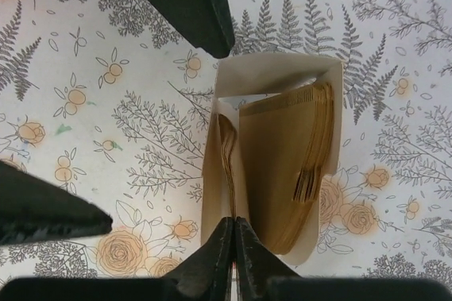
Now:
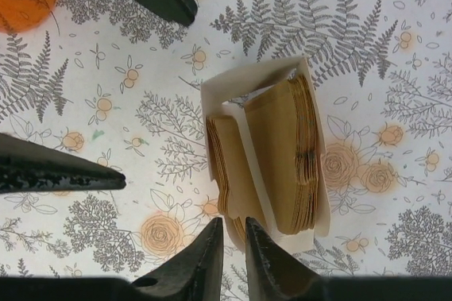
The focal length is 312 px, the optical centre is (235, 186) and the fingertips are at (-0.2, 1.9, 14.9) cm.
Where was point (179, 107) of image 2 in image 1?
[164, 115]
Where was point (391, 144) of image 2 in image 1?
[376, 186]
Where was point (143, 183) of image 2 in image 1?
[109, 193]
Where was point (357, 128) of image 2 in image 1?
[345, 165]
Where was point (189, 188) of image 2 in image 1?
[161, 205]
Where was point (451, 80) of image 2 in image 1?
[439, 133]
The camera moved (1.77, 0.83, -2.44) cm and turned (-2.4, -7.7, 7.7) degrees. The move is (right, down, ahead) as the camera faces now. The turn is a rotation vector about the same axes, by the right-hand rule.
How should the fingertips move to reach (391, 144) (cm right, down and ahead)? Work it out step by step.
In image 1: (376, 186)
Lens distortion: small
Without the rotation = (376, 186) rotated by (2.4, 7.7, -7.7) degrees = (428, 149)
Disparity in x = 428 - 391 = 37 px
Pixels from centre = 428 - 235 = 193 px
Depth = (focal length × move right - pixels from centre × move ahead) / disparity = (312 × 1.77 - 193 × (-2.44)) / 37 = (552.24 - (-470.92)) / 37 = 1023.16 / 37 = 27.7 cm
Right of the camera = (x - centre x) × depth / focal length = (391 - 235) × 27.7 / 312 = 13.8 cm
Down from the camera = (y - centre y) × depth / focal length = (144 - 186) × 27.7 / 312 = -3.7 cm
Offset = (right, down, depth) - fingertips = (13.8, -3.7, 27.7) - (-0.2, 1.9, 14.9) = (14.0, -5.6, 12.8) cm
Is that point where the fingertips would close? no
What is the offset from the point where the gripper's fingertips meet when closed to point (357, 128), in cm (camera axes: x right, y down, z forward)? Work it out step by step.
In image 1: (345, 165)
Lens distortion: small
Without the rotation = (345, 165) rotated by (2.4, 7.7, -7.7) degrees = (390, 132)
Disparity in x = 390 - 357 = 33 px
Pixels from centre = 390 - 235 = 155 px
Depth = (focal length × move right - pixels from centre × move ahead) / disparity = (312 × 1.77 - 155 × (-2.44)) / 33 = (552.24 - (-378.2)) / 33 = 930.44 / 33 = 28.2 cm
Right of the camera = (x - centre x) × depth / focal length = (357 - 235) × 28.2 / 312 = 11.0 cm
Down from the camera = (y - centre y) × depth / focal length = (128 - 186) × 28.2 / 312 = -5.2 cm
Offset = (right, down, depth) - fingertips = (11.0, -5.2, 28.2) - (-0.2, 1.9, 14.9) = (11.2, -7.1, 13.3) cm
Is that point where the fingertips would close? no
